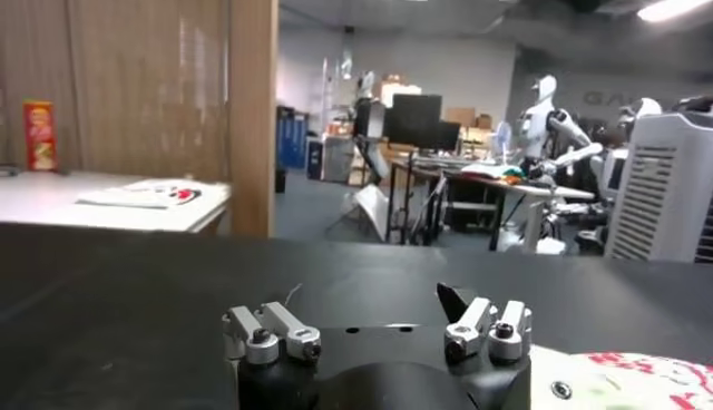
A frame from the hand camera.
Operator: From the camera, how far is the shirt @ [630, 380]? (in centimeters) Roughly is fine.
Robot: 28
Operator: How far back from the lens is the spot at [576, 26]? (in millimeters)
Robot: 6831
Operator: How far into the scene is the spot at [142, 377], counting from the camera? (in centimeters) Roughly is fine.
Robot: 29
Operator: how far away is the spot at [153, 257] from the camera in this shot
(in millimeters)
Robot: 529
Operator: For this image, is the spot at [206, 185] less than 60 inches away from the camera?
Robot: yes
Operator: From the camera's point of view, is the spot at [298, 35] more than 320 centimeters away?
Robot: yes
